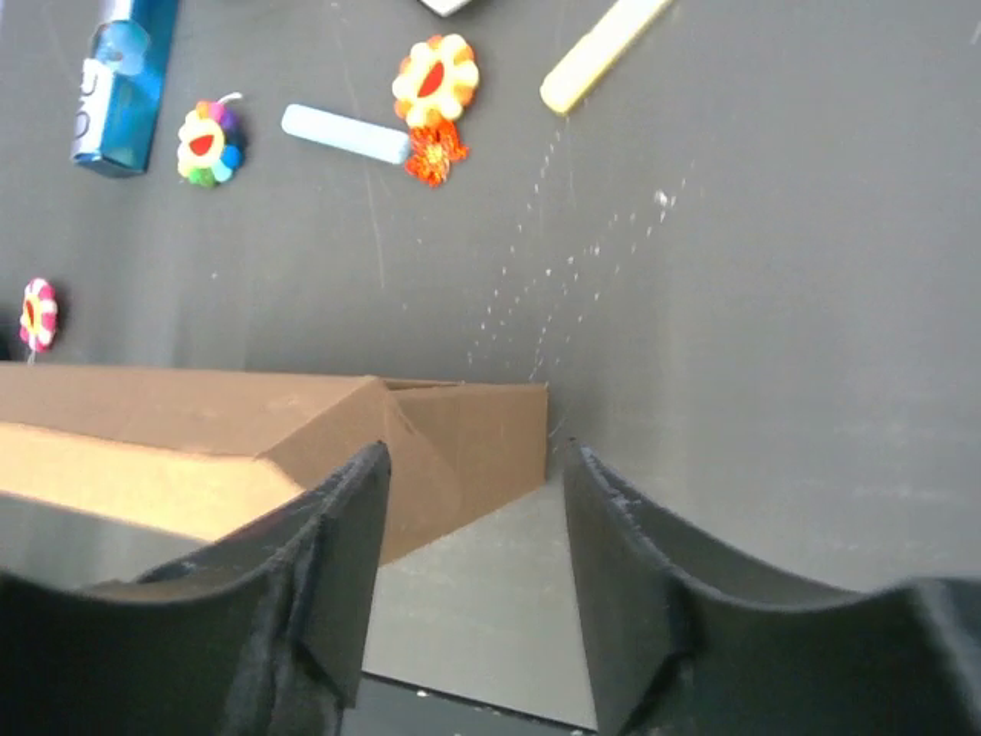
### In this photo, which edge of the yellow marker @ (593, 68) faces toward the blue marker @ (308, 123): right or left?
left

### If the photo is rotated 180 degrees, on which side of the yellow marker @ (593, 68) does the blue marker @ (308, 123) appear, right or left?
right

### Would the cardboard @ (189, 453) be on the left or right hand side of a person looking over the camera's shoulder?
left

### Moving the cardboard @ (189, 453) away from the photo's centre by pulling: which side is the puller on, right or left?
left

